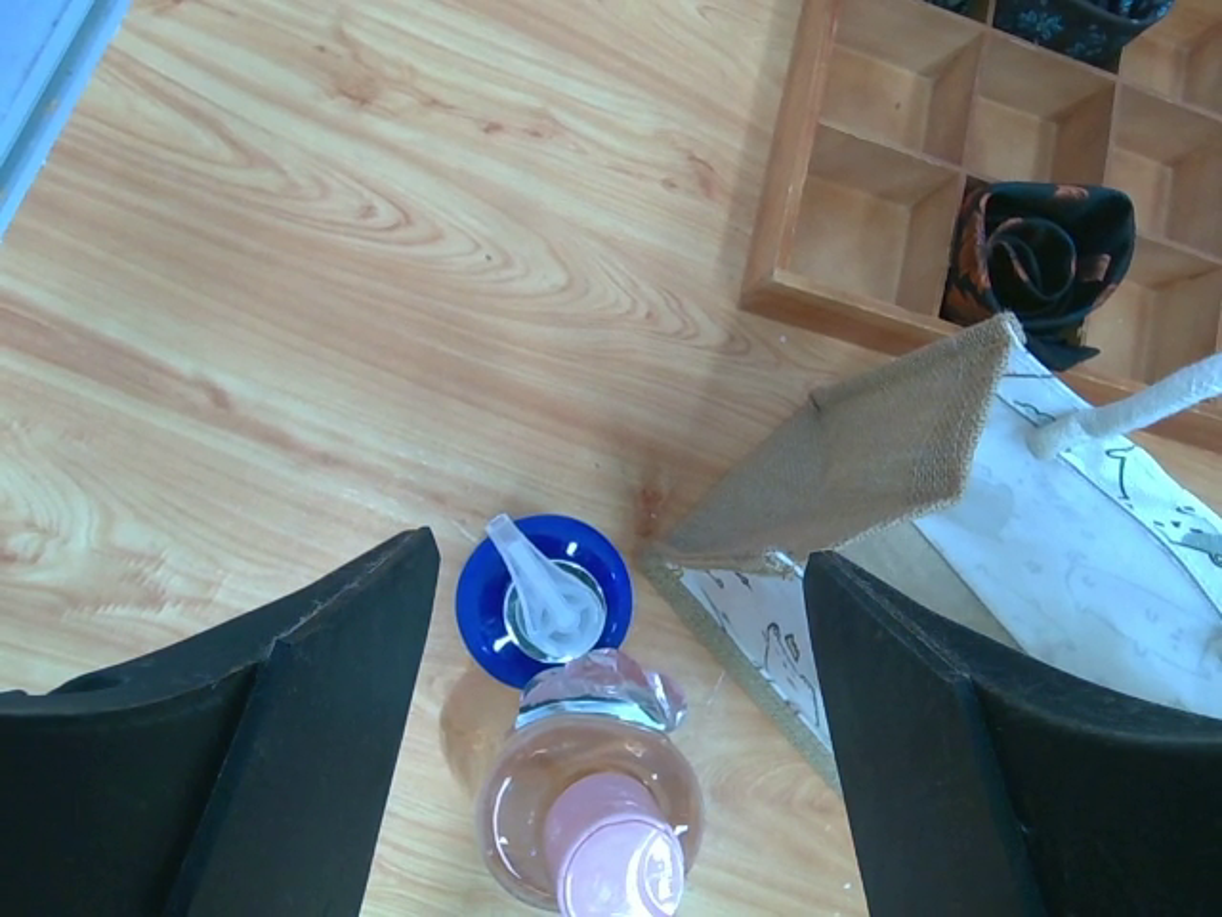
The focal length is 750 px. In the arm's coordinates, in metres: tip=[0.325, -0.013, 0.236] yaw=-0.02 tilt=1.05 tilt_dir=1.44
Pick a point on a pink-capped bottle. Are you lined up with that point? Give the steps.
Pink-capped bottle: pixel (594, 831)
Spot straight below the gripper: (568, 568)
Offset right in the image: about 0.000 m
Offset up in the image: about -0.058 m
Image right, in the arm's axes = (cos(yaw), sin(yaw)) = (cos(-0.02), sin(-0.02)) = (1.000, -0.020)
Image up, in the arm's axes = (-sin(yaw), cos(yaw)) = (0.020, 1.000)
Move = offset right * image right + offset up * image up = 0.000 * (1.000, -0.020) + (-0.058) * (0.020, 1.000) = (-0.001, -0.058) m
Target = tip + move = (0.325, -0.013) + (-0.001, -0.058) = (0.324, -0.071) m
Length of the move = sqrt((-0.001)^2 + (-0.058)^2) = 0.058 m
Lined up (within 0.02 m)? 0.058 >= 0.02, so no
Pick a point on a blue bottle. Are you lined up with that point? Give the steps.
Blue bottle: pixel (545, 602)
Spot straight below the gripper: (568, 568)
Offset right in the image: about -0.011 m
Offset up in the image: about -0.009 m
Image right, in the arm's axes = (cos(yaw), sin(yaw)) = (cos(-0.02), sin(-0.02)) = (1.000, -0.020)
Image up, in the arm's axes = (-sin(yaw), cos(yaw)) = (0.020, 1.000)
Move = offset right * image right + offset up * image up = -0.011 * (1.000, -0.020) + (-0.009) * (0.020, 1.000) = (-0.011, -0.009) m
Target = tip + move = (0.325, -0.013) + (-0.011, -0.009) = (0.314, -0.022) m
Length of the move = sqrt((-0.011)^2 + (-0.009)^2) = 0.014 m
Lined up (within 0.02 m)? 0.014 < 0.02, so yes
